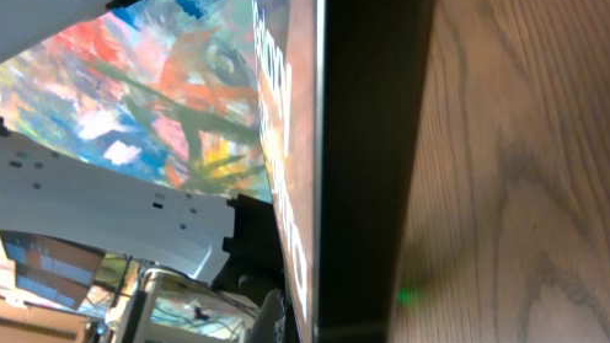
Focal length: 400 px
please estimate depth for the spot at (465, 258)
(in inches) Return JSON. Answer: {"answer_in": 13.2}
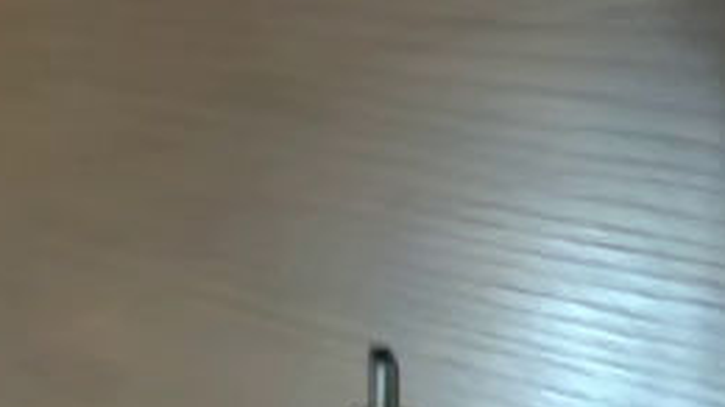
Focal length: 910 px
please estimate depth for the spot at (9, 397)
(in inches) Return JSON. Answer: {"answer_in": 9.9}
